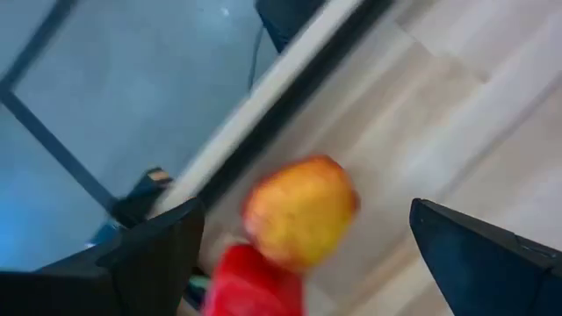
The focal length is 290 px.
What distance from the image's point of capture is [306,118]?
0.799 feet

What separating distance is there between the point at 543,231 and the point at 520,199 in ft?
0.102

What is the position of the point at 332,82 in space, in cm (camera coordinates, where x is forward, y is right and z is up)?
(23.7, 4.1, 6.6)

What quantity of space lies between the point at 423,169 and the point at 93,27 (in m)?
1.420

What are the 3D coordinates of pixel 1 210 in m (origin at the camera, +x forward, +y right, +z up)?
(1.332, -1.333, -0.232)

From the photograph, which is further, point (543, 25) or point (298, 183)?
point (543, 25)

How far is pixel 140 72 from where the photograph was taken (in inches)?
45.53

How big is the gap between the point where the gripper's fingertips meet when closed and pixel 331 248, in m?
0.095

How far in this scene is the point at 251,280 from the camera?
0.199 m

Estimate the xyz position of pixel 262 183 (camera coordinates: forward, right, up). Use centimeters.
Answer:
(19.6, -1.4, -1.6)

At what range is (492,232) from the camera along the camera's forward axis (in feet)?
0.248

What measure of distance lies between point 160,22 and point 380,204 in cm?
120.5

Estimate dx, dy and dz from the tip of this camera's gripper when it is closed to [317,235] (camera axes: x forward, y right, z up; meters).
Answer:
(0.073, 0.012, -0.029)

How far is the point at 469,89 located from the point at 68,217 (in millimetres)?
1575

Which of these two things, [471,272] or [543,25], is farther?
[543,25]

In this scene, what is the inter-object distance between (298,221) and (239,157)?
0.093 m

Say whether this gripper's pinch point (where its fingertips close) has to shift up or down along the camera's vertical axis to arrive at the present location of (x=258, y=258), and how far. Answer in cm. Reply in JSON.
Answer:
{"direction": "down", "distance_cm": 5.5}

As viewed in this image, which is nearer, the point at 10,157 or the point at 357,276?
the point at 357,276

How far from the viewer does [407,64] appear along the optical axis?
0.228 meters

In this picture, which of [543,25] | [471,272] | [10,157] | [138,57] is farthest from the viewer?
[10,157]

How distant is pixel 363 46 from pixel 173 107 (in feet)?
3.467

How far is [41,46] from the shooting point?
1.214m

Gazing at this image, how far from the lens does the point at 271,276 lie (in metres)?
0.206

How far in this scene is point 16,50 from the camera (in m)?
1.233

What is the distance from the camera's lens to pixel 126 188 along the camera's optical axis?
1212mm

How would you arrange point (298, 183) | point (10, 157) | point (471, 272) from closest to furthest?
point (471, 272), point (298, 183), point (10, 157)

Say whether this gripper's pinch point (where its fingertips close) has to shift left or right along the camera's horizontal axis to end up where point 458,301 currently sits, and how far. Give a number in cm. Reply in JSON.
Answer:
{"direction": "right", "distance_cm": 4.1}
